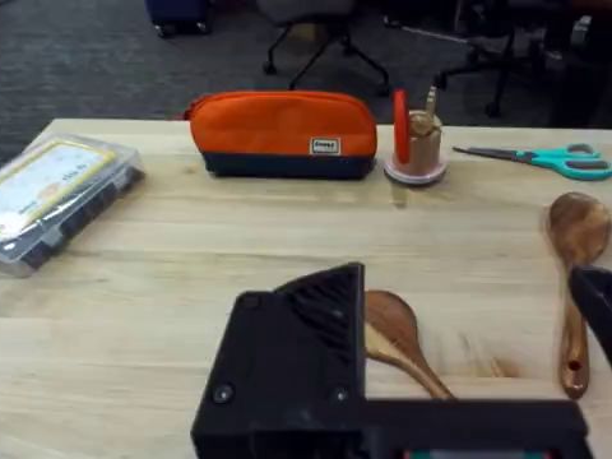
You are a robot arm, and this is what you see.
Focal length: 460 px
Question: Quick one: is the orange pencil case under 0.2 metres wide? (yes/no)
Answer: Yes

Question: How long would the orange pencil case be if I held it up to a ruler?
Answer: ~0.234 metres

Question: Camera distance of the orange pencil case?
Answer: ~0.575 metres

